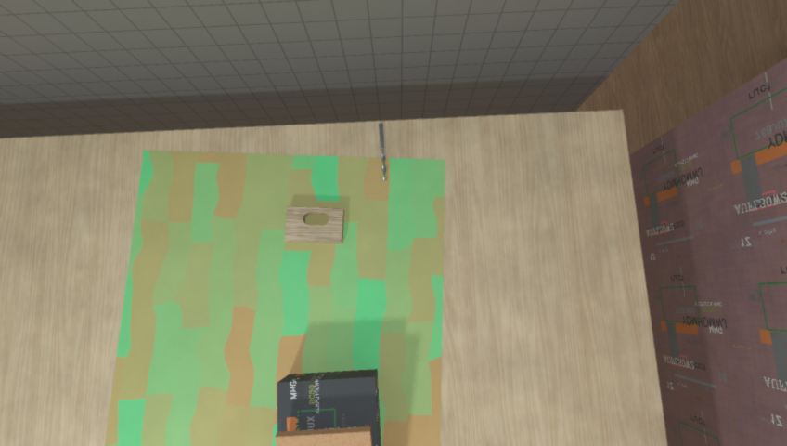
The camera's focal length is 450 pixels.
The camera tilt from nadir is 9°.
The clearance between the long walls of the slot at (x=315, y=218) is 16 mm.
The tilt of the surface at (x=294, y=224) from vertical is 90°.
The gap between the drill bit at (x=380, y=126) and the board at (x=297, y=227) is 60 mm.
